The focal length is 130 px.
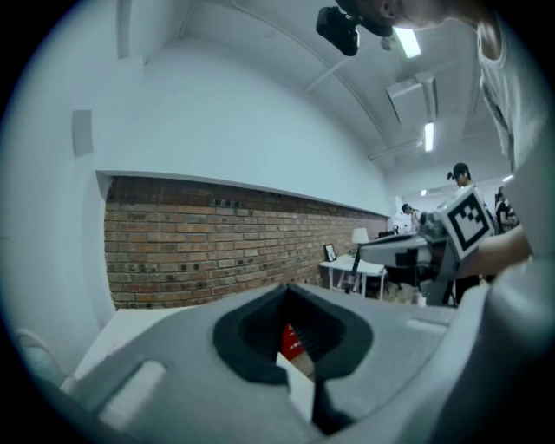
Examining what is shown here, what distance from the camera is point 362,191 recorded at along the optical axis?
191.3 cm

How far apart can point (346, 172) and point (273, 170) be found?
4.001 ft

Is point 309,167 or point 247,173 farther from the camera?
point 309,167

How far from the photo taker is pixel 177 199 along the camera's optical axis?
0.64 meters

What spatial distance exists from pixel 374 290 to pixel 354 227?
3.489 feet

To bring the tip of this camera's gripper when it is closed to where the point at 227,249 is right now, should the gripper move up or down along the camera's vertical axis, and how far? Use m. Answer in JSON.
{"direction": "down", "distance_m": 0.126}

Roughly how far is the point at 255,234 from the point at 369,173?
271.5 cm

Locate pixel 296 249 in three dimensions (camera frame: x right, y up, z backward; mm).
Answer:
(129, -244, -1106)

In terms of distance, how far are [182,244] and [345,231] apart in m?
1.74

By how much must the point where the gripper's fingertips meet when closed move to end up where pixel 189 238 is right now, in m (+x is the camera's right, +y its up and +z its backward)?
(-0.536, -0.045, -0.550)

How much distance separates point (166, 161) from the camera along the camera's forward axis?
49.7 centimetres

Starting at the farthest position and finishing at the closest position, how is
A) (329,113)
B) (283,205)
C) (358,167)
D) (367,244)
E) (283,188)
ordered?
(358,167) → (329,113) → (283,205) → (283,188) → (367,244)

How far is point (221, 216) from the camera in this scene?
0.79m

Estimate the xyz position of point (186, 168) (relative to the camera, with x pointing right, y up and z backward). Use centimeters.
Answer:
(-48.2, 26.9, -55.8)

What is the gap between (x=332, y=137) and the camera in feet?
4.94

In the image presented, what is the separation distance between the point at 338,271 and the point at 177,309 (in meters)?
1.38

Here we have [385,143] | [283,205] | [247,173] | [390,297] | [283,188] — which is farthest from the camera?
[385,143]

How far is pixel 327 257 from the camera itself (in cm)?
130.3

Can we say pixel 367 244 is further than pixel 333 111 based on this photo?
No

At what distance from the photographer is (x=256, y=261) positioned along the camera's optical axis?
0.89 meters

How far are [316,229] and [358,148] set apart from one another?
2.08 metres

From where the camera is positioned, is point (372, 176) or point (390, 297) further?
point (372, 176)

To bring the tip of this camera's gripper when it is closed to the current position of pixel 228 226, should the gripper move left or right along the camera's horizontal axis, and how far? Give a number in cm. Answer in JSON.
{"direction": "left", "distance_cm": 34.6}

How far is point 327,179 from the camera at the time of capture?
4.193 feet

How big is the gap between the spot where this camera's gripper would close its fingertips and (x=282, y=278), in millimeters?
971

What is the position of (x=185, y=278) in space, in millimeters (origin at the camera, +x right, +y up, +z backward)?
(-548, -330, -612)

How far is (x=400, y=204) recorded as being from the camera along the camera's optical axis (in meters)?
3.18
